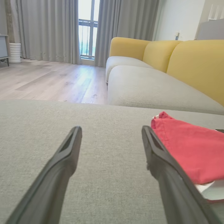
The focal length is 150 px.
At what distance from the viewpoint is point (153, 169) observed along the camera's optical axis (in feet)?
0.271

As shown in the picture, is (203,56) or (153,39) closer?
(203,56)

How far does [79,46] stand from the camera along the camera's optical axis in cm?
354.9

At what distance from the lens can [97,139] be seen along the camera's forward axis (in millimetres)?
294

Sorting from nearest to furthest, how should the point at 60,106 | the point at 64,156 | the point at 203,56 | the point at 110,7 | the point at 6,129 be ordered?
1. the point at 64,156
2. the point at 6,129
3. the point at 60,106
4. the point at 203,56
5. the point at 110,7

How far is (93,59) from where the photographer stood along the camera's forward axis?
3.680 metres

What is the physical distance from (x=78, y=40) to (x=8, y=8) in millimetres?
1381

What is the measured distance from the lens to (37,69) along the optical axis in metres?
2.632

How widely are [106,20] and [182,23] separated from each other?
1801mm

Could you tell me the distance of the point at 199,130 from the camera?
289 millimetres

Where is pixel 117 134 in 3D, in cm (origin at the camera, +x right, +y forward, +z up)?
(1.1, 31.6, -4.6)

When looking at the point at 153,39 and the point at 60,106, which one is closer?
the point at 60,106

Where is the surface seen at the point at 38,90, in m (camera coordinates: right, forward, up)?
(-0.797, 1.641, 0.234)

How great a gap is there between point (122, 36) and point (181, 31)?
1.641 meters

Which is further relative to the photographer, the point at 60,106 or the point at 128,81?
the point at 128,81

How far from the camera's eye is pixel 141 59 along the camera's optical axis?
8.904 ft

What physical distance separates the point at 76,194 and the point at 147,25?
12.596 ft

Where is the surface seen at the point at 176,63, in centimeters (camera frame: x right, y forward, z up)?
(60.6, 145.1, 45.4)

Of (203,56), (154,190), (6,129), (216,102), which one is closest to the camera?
(154,190)

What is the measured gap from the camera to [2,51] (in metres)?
2.376

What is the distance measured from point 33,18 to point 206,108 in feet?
12.546

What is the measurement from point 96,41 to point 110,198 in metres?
3.707

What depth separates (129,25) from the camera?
11.006ft
